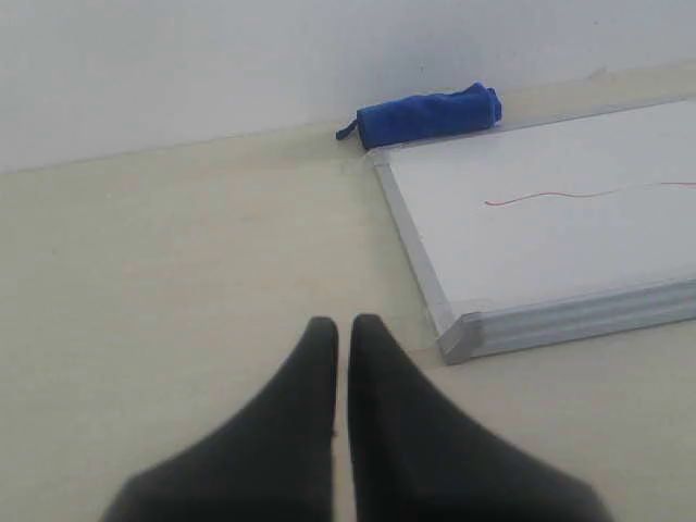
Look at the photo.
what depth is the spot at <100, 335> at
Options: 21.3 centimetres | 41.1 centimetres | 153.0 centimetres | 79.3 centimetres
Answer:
41.1 centimetres
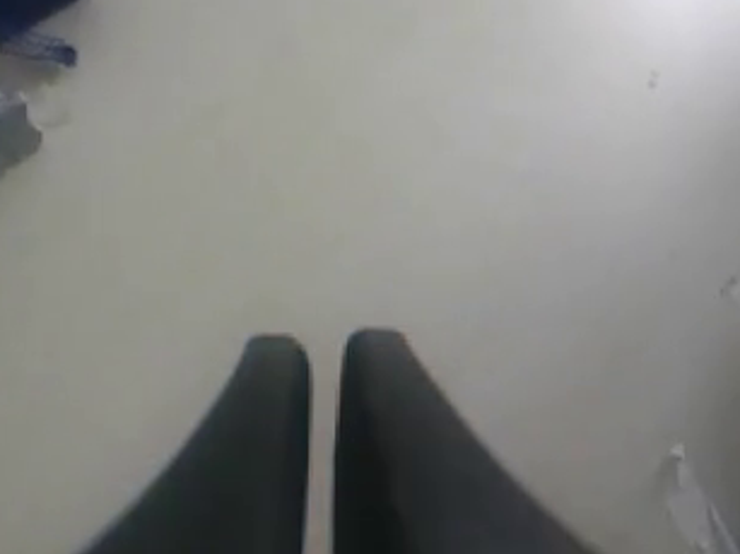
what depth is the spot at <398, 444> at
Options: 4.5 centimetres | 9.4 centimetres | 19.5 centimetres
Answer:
9.4 centimetres
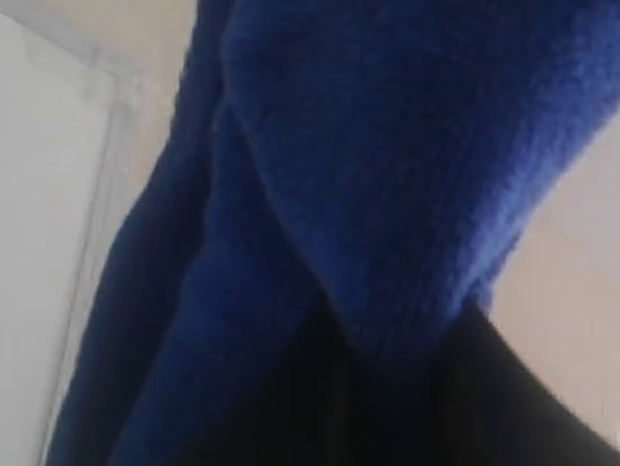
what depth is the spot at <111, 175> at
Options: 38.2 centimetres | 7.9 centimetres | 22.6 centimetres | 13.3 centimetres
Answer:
38.2 centimetres
